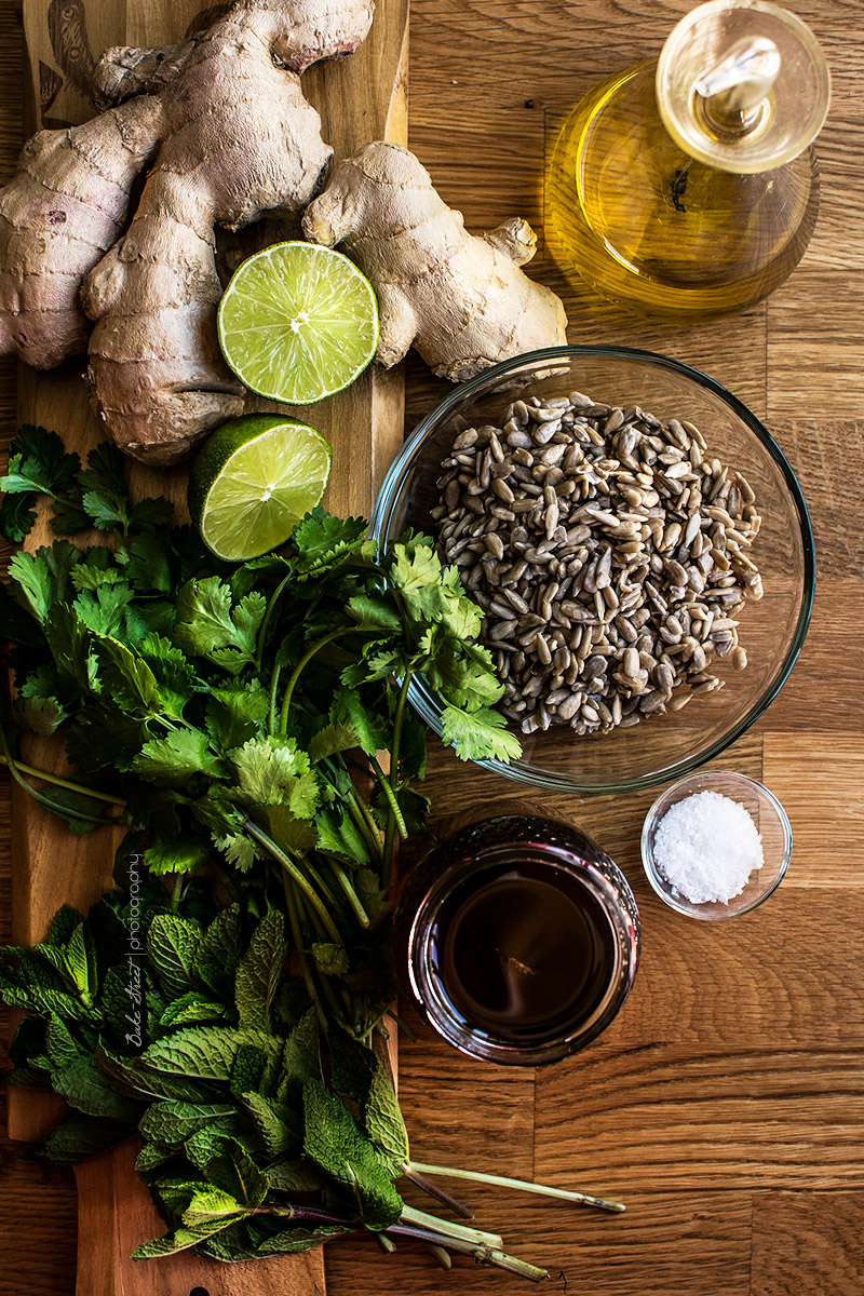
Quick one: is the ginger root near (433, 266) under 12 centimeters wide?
Yes

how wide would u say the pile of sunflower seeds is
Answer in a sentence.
The pile of sunflower seeds has a width of 11.8 centimeters.

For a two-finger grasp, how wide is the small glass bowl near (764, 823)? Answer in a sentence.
In reality, the small glass bowl near (764, 823) is 5.5 centimeters wide.

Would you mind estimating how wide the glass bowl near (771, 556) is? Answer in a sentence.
Side to side, the width of the glass bowl near (771, 556) is about 15.5 centimeters.

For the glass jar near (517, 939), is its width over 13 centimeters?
No

